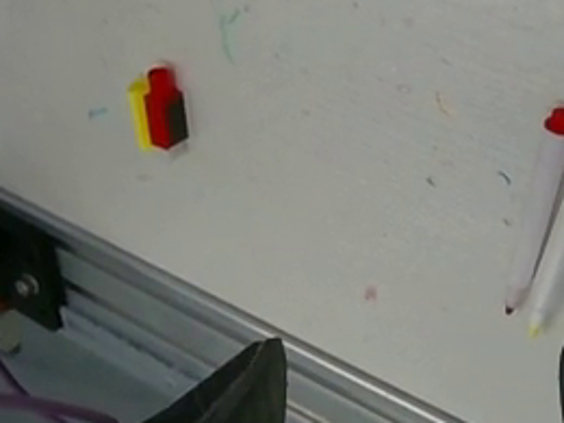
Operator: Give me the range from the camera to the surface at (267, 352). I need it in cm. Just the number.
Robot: 13.5
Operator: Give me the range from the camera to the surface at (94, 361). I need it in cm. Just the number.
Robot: 55.2
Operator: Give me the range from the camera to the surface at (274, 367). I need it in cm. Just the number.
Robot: 13.5
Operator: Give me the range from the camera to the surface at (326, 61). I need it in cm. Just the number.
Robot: 31.0
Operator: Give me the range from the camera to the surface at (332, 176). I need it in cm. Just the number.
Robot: 33.8
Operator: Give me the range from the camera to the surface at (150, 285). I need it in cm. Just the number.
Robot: 46.7
